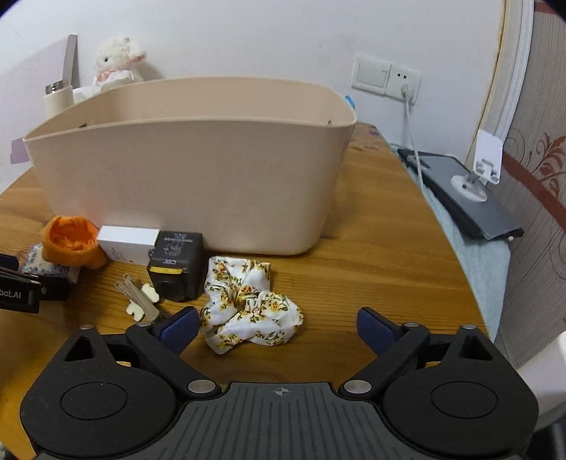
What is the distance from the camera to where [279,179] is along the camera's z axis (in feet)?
0.53

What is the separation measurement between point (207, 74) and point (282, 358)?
65.7 centimetres

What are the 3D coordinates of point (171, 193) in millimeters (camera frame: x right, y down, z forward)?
(-76, -37, 167)

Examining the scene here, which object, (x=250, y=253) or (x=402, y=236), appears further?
(x=402, y=236)

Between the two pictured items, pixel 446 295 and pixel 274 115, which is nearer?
pixel 446 295

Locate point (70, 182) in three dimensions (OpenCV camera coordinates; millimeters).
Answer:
(-170, -53, 157)

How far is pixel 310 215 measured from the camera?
0.19m

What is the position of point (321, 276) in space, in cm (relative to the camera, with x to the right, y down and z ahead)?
(3.2, 2.3, 21.7)

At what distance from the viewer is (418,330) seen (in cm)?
8.5

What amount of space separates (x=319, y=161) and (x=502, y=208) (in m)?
0.58

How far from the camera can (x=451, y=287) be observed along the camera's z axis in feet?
0.72

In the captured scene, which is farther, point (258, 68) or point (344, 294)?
point (258, 68)

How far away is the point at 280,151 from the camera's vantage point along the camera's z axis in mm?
147

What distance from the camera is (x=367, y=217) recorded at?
0.29 meters

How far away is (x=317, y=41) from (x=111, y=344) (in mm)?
665

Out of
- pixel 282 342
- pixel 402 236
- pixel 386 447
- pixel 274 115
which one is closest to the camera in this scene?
pixel 386 447

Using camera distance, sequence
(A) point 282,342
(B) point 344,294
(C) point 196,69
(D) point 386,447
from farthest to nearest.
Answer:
(C) point 196,69 > (B) point 344,294 > (A) point 282,342 > (D) point 386,447

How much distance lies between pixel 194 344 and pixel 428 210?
0.33 metres

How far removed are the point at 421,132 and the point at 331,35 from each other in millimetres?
351

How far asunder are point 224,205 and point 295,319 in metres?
0.09

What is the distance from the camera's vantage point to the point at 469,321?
0.19 metres

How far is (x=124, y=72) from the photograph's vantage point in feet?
1.42

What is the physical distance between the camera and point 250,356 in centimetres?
16.1
